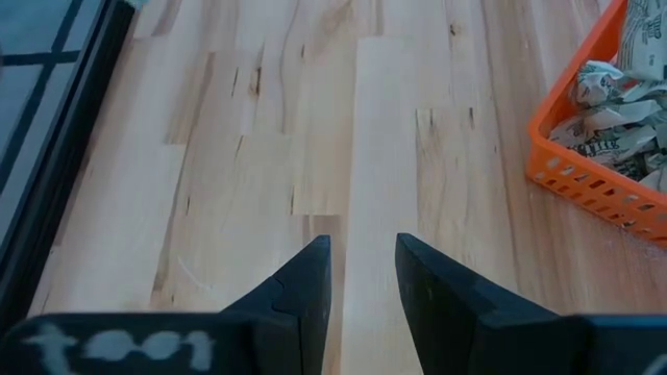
> How far is the orange bin at 610,196 from the end effector fingertips (centimetres)? Reply in plain English.
Right now, the orange bin at 610,196 is 13.2 centimetres from the gripper tips.
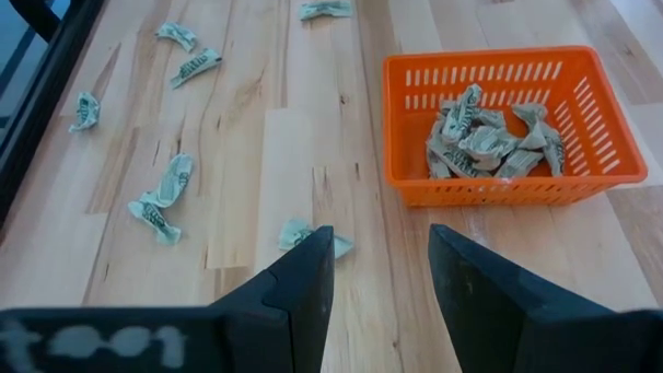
> How far is the pale green Stevia sachet at 208,59 from the end effector fingertips (centimetres)? Reply in plain English.
Right now, the pale green Stevia sachet at 208,59 is 33.1 centimetres from the gripper tips.
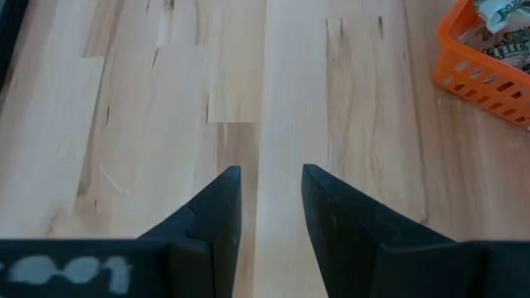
> How far is the orange bin at 497,87 from the end effector fingertips (centimetres)? Reply in plain English.
Right now, the orange bin at 497,87 is 13.2 centimetres from the gripper tips.
